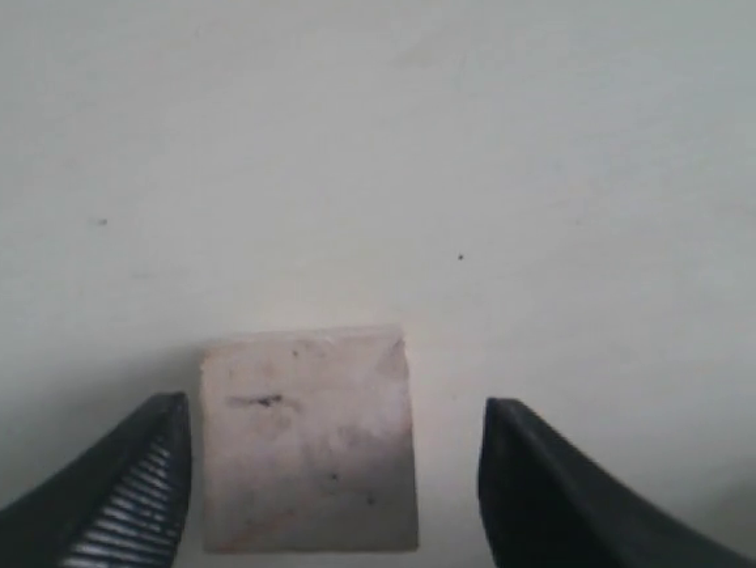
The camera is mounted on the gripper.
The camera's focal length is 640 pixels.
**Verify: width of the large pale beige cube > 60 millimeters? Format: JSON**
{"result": false}

